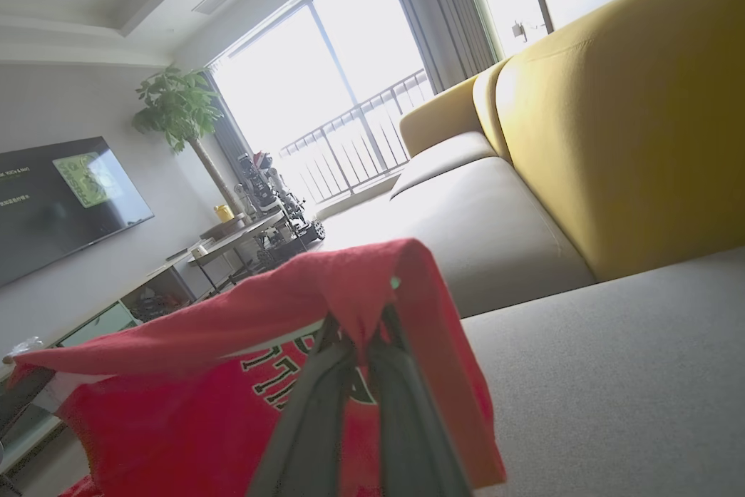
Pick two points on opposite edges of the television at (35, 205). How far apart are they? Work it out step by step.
Physical size ≈ 73.9 cm
Edge pixels: (11, 151), (60, 259)
Apparent size = √((60 - 11)² + (259 - 151)²) = 119 px
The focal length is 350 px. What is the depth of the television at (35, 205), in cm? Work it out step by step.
Depth = focal length · physical size / apparent size = 350 · 73.9 / 119 = 217.4 cm
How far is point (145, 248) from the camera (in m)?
2.900
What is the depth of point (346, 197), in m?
4.156
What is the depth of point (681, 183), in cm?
45.6
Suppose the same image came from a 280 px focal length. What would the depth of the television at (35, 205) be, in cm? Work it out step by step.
Depth = focal length · physical size / apparent size = 280 · 73.9 / 119 = 173.9 cm
